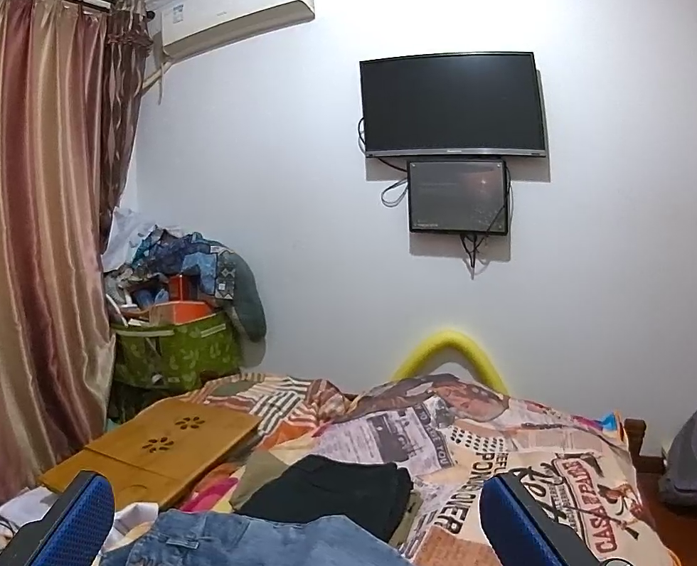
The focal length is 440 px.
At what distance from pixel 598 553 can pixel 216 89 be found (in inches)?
91.70

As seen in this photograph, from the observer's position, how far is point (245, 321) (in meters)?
1.992

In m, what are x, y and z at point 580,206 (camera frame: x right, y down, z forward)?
(0.915, -0.332, 1.551)

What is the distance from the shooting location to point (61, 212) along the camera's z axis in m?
1.655

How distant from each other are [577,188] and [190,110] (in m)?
1.873

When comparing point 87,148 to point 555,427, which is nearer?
point 555,427

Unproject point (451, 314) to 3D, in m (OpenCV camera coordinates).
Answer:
(0.425, 0.121, 1.781)

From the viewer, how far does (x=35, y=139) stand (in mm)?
1535

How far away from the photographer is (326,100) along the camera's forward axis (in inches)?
73.10

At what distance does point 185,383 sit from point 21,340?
73.6cm

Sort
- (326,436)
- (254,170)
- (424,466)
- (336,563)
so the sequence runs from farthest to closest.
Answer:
(254,170) > (326,436) > (424,466) > (336,563)

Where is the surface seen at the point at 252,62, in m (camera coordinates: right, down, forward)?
(-0.432, -1.113, 1.957)

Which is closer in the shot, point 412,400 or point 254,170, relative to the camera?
point 412,400

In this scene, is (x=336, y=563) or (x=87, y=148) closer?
(x=336, y=563)

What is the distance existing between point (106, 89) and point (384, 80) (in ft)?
4.716

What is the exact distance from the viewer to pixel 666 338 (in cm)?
146.0

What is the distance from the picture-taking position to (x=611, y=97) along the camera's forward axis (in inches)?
56.67

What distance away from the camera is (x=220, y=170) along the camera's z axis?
2074 millimetres

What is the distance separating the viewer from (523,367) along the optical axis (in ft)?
5.564

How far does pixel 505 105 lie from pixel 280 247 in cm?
116.6

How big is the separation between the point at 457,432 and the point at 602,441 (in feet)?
1.067

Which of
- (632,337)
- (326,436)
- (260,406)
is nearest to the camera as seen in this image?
(326,436)

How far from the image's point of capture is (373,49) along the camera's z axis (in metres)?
1.750
